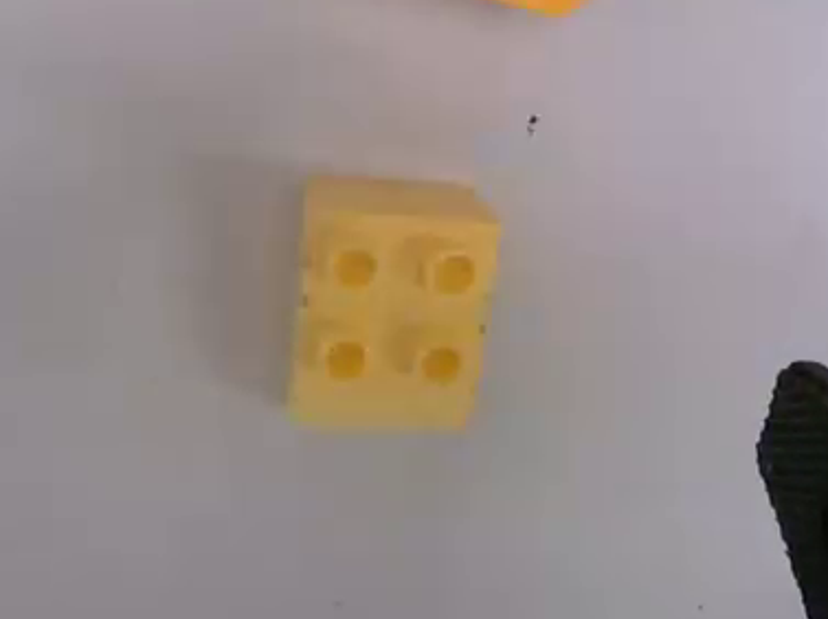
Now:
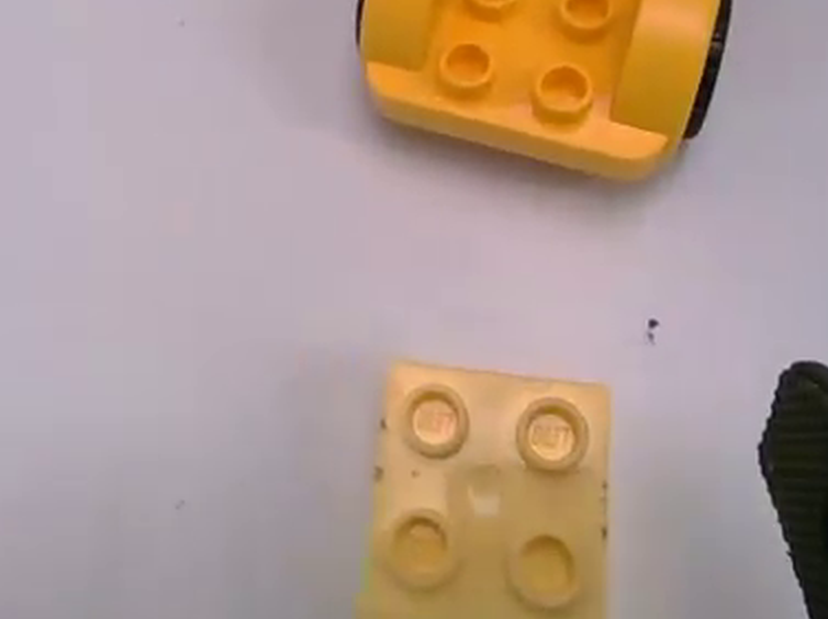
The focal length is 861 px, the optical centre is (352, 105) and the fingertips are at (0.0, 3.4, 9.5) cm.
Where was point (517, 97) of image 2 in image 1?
out of view
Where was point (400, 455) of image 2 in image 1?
[324, 285]
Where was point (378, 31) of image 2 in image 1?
out of view
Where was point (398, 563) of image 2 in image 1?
[325, 362]
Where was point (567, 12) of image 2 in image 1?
out of view
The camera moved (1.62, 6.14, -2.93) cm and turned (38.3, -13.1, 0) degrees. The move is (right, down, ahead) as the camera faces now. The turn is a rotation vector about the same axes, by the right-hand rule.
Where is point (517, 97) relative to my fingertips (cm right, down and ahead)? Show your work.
Same point in image 1: out of view, so can't triangulate
Depth by eye ≈ 14.2 cm
Right of the camera = (x − centre x) × depth / focal length = (517 − 352) × 14.2 / 861 = 2.7 cm
Down from the camera = (y − centre y) × depth / focal length = (97 − 105) × 14.2 / 861 = -0.1 cm
Offset = (right, down, depth) − fingertips = (2.7, -0.1, 14.2) − (0.0, 3.4, 9.5) = (2.7, -3.5, 4.7) cm
Between the fingers? no
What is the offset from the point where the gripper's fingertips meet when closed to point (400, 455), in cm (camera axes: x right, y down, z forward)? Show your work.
Same point in image 1: (324, 285)
Lens distortion: small
With the camera's turn undone = (324, 285) rotated by (-38.3, 13.1, 0) degrees = (572, 1157)
Parallax in y = 1157 − 455 = 702 px
Pixels from centre = 1157 − 105 = 1052 px
Depth = (focal length × move down − pixels from centre × move ahead) / parallax = (861 × 6.14 − 1052 × (-2.93)) / 702 = (5286.54 − (-3082.36)) / 702 = 8368.9 / 702 = 11.9 cm
Right of the camera = (x − centre x) × depth / focal length = (400 − 352) × 11.9 / 861 = 0.7 cm
Down from the camera = (y − centre y) × depth / focal length = (455 − 105) × 11.9 / 861 = 4.8 cm
Offset = (right, down, depth) − fingertips = (0.7, 4.8, 11.9) − (0.0, 3.4, 9.5) = (0.7, 1.4, 2.4) cm
Between the fingers? no
